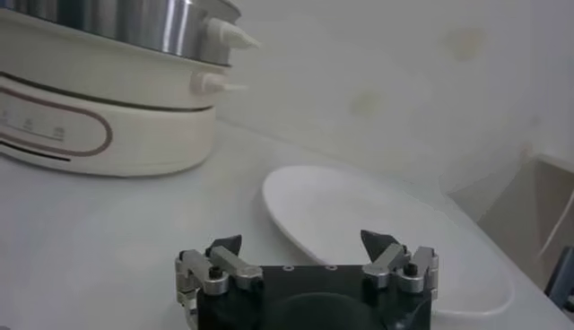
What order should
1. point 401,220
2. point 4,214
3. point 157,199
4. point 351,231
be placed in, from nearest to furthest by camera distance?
point 4,214 < point 157,199 < point 351,231 < point 401,220

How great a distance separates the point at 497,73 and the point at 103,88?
2.336 feet

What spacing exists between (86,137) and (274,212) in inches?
8.31

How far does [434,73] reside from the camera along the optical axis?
0.630 metres

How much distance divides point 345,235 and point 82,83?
32.4 cm

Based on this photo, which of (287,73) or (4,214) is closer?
(4,214)

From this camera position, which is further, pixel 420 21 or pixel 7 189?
pixel 420 21

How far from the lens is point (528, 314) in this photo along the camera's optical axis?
32.0 cm

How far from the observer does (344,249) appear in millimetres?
321

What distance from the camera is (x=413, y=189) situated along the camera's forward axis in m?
0.659

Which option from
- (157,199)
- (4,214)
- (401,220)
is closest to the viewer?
(4,214)

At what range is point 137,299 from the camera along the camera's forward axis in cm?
20.2

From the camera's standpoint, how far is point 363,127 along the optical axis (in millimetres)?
685

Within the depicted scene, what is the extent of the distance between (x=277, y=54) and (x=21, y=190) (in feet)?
1.765

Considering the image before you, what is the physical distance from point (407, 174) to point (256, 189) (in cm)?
43.3

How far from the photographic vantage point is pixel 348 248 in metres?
0.326

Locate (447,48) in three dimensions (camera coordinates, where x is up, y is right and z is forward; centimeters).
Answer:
(25.5, 33.3, 61.4)

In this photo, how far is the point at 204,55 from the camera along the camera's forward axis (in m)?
0.346

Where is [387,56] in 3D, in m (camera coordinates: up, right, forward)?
(0.245, 0.213, 0.635)

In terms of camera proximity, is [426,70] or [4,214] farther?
[426,70]

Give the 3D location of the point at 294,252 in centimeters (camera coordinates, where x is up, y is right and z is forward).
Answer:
(-8.4, 0.6, 30.4)

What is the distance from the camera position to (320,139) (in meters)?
0.706

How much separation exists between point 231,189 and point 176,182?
0.071 metres
